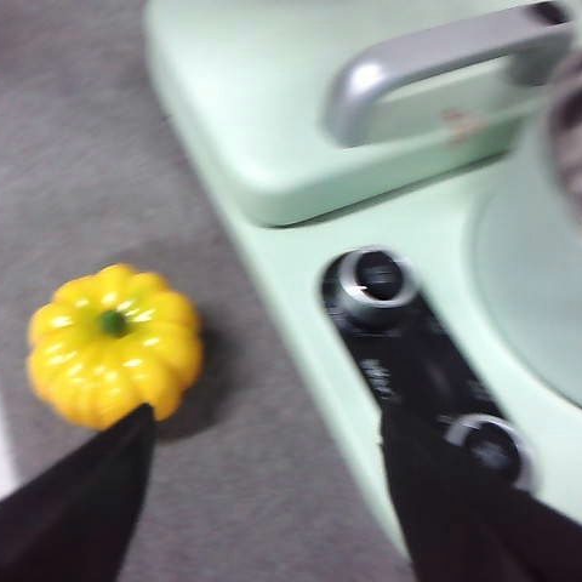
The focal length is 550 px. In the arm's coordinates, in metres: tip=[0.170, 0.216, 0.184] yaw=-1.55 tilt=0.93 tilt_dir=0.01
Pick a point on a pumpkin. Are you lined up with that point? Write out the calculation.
Pumpkin: at (114, 340)
Where the gripper would land if it went straight down: (255, 533)
Offset right in the picture ≈ -0.068 m
Offset up in the picture ≈ 0.072 m
Picture right, in the arm's axes = (cos(yaw), sin(yaw)) = (cos(-1.55), sin(-1.55)) = (0.021, -1.000)
Picture up, in the arm's axes = (-sin(yaw), cos(yaw)) = (1.000, 0.021)
Move = offset right × picture right + offset up × picture up = -0.068 × (0.021, -1.000) + 0.072 × (1.000, 0.021) = (0.071, 0.070) m
Target = tip + move = (0.170, 0.216) + (0.071, 0.070) = (0.241, 0.286) m
Distance to move = √(0.071² + 0.070²) = 0.100 m
Lined up (within 0.02 m)? 0.100 ≥ 0.02, so no
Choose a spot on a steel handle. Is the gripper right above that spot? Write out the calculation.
Steel handle: at (535, 33)
Where the gripper would land if it went straight down: (255, 533)
Offset right in the picture ≈ 0.123 m
Offset up in the picture ≈ 0.197 m
Picture right, in the arm's axes = (cos(yaw), sin(yaw)) = (cos(-1.55), sin(-1.55)) = (0.021, -1.000)
Picture up, in the arm's axes = (-sin(yaw), cos(yaw)) = (1.000, 0.021)
Move = offset right × picture right + offset up × picture up = 0.123 × (0.021, -1.000) + 0.197 × (1.000, 0.021) = (0.200, -0.119) m
Target = tip + move = (0.170, 0.216) + (0.200, -0.119) = (0.370, 0.097) m
Distance to move = √(0.200² + (-0.119)²) = 0.233 m
Lined up (within 0.02 m)? 0.233 ≥ 0.02, so no
